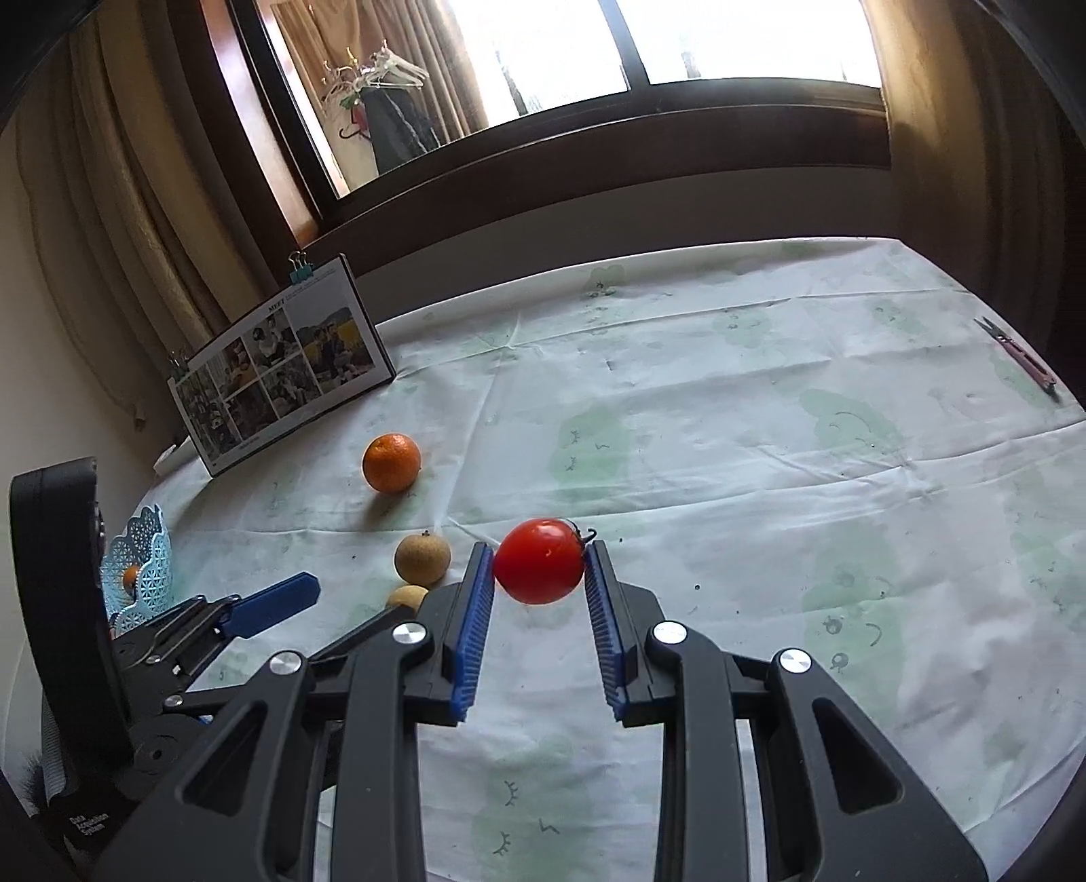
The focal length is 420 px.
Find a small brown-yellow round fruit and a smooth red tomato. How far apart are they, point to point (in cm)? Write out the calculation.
Small brown-yellow round fruit: at (424, 558), depth ≈ 19.1 cm
Smooth red tomato: at (537, 562), depth ≈ 11.3 cm
Difference across the image ≈ 5.9 cm
Depth difference = 19.1 − 11.3 = 7.8 cm
Straight-line distance = √(difference across the image² + depth difference²) = √(5.9² + 7.8²) = 9.8 cm
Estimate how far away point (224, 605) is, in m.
0.15
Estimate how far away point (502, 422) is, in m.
0.28
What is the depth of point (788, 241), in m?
0.34
